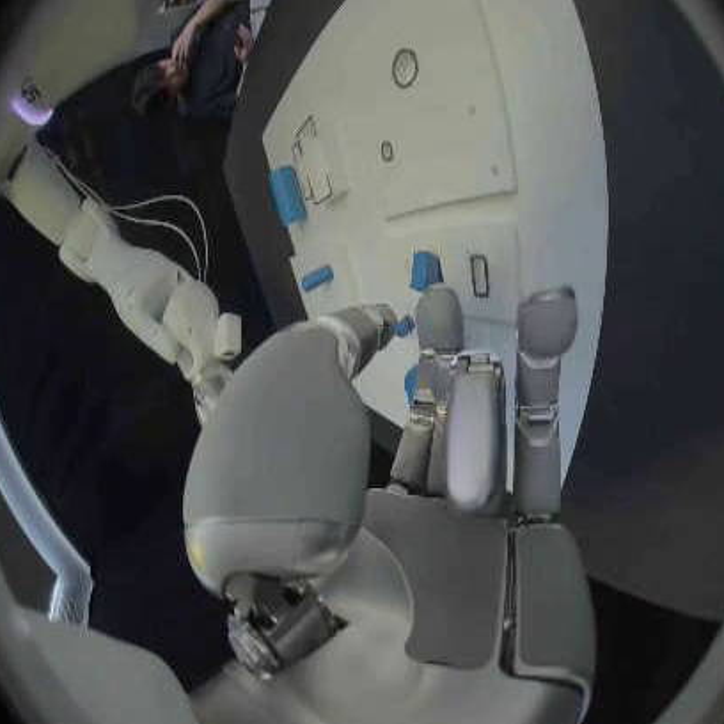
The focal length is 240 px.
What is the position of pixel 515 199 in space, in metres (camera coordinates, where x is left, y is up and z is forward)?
(-0.086, 0.074, 0.108)

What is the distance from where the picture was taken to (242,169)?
41.4 cm

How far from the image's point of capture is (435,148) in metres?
0.125

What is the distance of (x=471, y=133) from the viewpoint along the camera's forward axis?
0.105 meters

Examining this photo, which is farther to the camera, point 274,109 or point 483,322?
point 274,109

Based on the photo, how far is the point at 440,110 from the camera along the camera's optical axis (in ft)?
0.361

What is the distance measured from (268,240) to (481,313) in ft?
1.430

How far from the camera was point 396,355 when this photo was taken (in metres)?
0.269

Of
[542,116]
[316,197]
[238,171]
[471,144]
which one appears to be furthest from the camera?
[238,171]

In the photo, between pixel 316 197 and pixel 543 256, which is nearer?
pixel 543 256

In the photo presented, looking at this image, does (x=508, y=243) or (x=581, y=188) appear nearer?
(x=581, y=188)

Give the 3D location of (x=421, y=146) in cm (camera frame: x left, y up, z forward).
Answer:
(-3.7, 11.4, 13.2)

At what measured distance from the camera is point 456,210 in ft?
0.460

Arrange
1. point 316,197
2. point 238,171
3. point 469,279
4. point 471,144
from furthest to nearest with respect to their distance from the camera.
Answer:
1. point 238,171
2. point 316,197
3. point 469,279
4. point 471,144

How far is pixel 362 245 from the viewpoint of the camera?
0.754 feet

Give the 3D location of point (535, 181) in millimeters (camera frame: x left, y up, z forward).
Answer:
(-91, 78, 94)

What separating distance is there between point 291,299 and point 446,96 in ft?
1.384

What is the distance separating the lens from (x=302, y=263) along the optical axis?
0.338 meters

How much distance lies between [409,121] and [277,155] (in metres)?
0.233

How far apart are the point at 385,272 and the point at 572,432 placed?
192 mm

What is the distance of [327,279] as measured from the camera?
27.2cm

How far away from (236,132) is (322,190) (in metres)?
0.347
